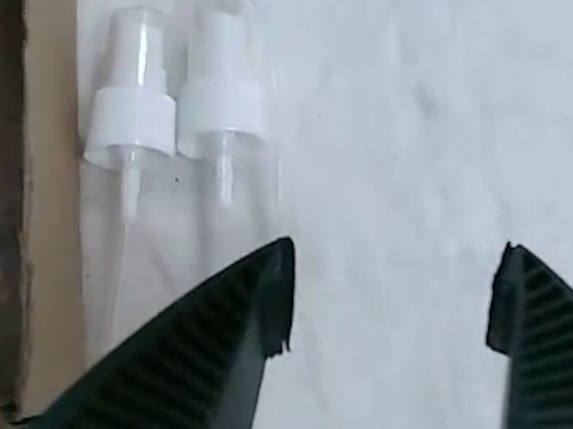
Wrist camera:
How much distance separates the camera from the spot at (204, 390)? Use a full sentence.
The depth of the spot at (204, 390) is 102 millimetres.
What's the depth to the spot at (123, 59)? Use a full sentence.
The camera is separated from the spot at (123, 59) by 196 millimetres.
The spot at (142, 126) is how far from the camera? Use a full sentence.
In this image, the depth of the spot at (142, 126) is roughly 192 millimetres.
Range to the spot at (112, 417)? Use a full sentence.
From where the picture was taken, the spot at (112, 417) is about 95 millimetres away.
